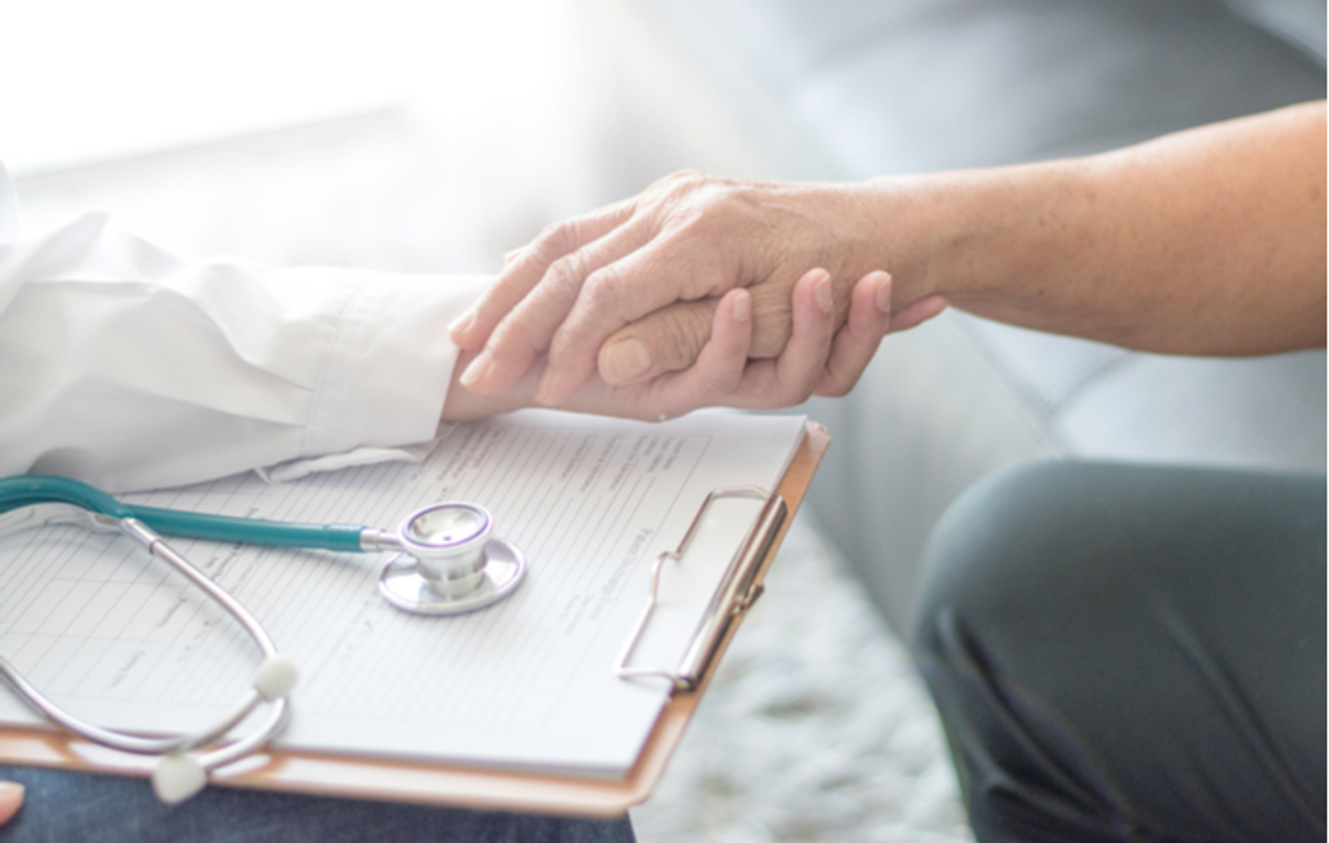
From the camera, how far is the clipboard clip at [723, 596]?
55.7 centimetres.
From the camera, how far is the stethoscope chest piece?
56.1 centimetres.
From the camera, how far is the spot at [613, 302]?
67.1 centimetres.
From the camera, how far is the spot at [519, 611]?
56.3 centimetres.
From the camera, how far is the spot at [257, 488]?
65.1 centimetres.
